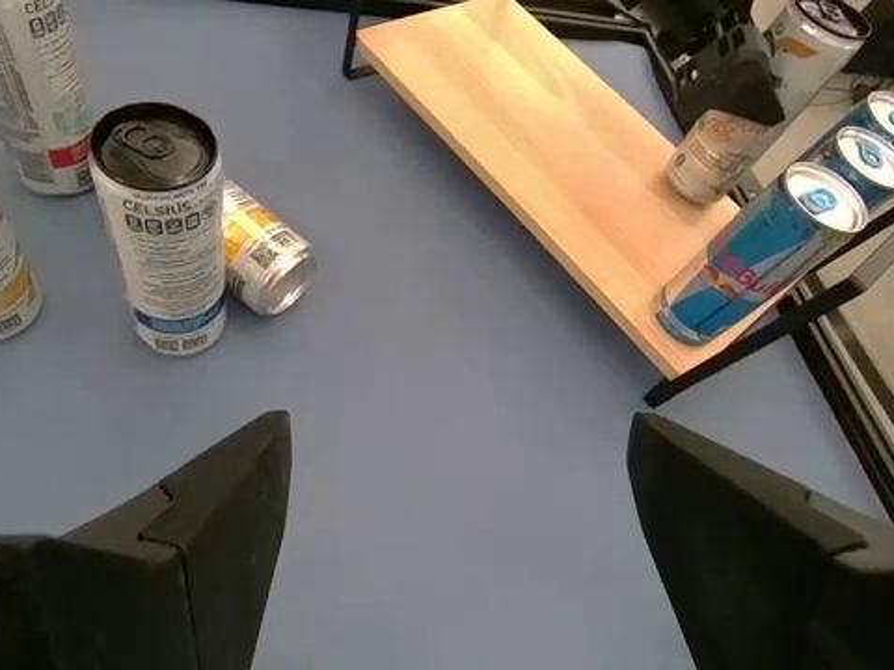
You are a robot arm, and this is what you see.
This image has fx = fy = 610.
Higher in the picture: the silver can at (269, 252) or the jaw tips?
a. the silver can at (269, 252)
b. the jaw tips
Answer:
a
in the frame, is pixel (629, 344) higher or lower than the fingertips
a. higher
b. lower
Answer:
a
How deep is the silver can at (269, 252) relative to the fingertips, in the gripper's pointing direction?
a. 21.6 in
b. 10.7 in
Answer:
b
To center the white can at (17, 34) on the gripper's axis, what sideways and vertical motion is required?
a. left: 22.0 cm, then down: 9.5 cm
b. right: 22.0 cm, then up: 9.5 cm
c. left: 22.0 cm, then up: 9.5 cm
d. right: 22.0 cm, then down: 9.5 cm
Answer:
c
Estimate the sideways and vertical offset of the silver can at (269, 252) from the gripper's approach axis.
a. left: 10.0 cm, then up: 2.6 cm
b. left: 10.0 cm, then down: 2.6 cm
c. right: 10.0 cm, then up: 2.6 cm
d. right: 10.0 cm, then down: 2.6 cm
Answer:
b
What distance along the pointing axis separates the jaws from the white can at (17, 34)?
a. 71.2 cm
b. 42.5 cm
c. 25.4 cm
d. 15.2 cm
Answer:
c
